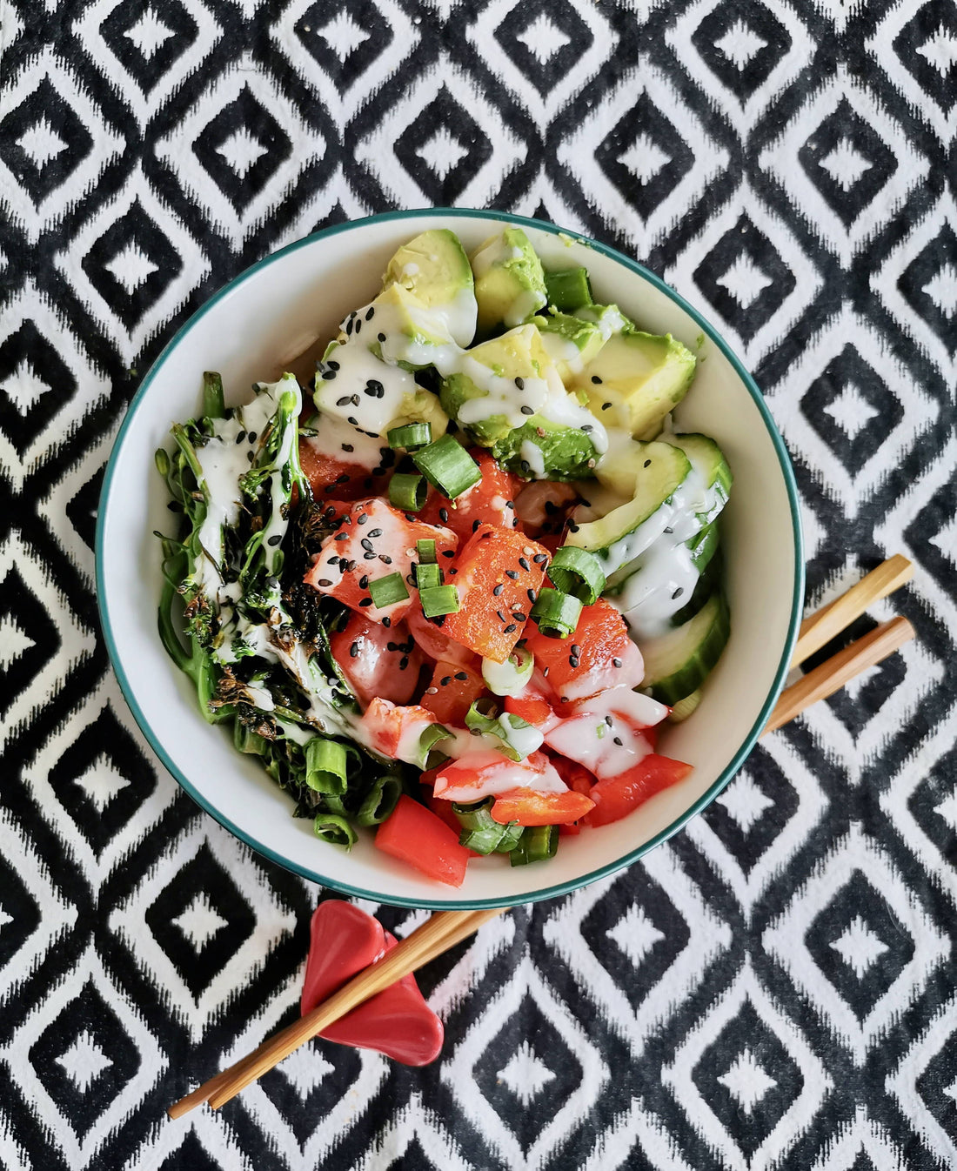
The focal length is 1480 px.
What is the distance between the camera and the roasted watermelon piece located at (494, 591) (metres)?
0.329 m
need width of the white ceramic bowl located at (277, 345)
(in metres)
0.161 m
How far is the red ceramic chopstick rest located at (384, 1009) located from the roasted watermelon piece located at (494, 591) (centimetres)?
12.7 cm
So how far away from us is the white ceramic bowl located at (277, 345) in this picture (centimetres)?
34.9 cm
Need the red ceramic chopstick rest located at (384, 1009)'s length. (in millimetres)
49 mm
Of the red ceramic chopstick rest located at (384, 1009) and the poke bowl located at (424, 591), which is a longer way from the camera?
the red ceramic chopstick rest
